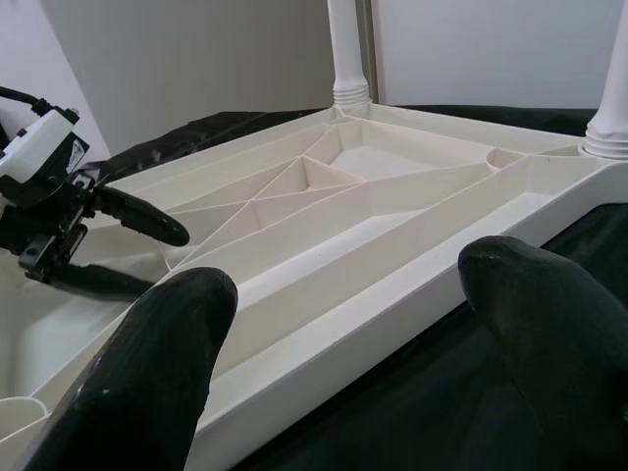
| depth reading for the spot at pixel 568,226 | 0.24 m |
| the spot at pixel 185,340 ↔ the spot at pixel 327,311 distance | 0.13 m |
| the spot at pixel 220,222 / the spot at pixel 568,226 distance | 0.23 m |
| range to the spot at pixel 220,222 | 0.30 m |
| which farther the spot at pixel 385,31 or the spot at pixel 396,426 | the spot at pixel 385,31 |
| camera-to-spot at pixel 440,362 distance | 0.18 m |
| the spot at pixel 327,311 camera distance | 0.20 m |
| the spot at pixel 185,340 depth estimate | 0.07 m |
